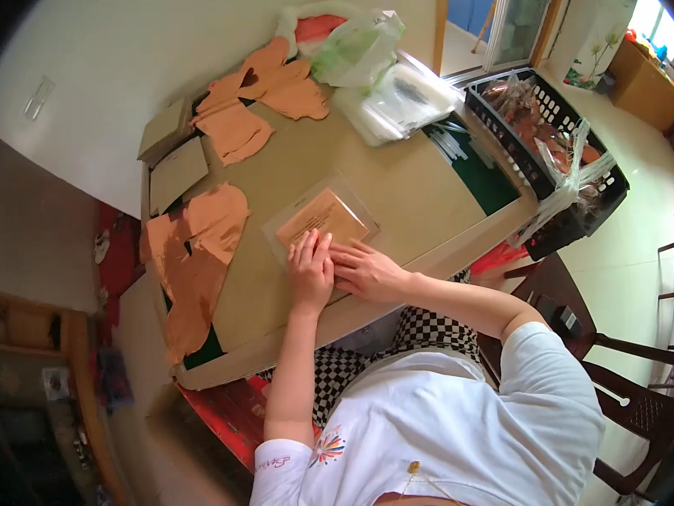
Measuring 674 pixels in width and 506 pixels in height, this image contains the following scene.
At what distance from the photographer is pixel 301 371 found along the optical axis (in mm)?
390

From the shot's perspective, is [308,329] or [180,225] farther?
[180,225]

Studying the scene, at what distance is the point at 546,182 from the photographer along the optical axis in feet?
1.277

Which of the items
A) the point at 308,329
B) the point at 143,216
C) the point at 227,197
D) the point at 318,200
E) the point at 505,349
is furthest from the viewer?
the point at 143,216

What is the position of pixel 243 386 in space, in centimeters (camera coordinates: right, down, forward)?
(-29.4, 41.2, 69.1)

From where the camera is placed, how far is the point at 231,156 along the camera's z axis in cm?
58.6

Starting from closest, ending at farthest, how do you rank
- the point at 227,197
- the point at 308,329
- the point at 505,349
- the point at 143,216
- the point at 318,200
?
the point at 505,349 < the point at 308,329 < the point at 318,200 < the point at 227,197 < the point at 143,216

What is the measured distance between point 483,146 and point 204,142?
0.711 m

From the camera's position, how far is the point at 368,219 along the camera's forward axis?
47.3cm

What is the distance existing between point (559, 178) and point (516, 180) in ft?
0.340

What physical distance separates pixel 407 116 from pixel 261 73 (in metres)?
0.550

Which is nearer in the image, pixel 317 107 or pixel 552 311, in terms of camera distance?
pixel 317 107

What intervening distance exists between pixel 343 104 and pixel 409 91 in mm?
163

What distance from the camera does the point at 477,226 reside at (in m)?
0.435

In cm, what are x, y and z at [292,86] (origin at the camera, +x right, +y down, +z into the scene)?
(-13.1, -47.1, 62.1)

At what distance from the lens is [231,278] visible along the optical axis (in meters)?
0.508

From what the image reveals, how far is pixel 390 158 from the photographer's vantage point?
0.494 meters

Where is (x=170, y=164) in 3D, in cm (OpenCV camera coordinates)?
(-48.7, -25.5, 60.9)

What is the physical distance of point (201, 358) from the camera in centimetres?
49.1

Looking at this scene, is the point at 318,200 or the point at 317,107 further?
the point at 317,107

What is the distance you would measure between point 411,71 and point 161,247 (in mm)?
808

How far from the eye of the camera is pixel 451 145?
0.492m

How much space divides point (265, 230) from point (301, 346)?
24.4cm
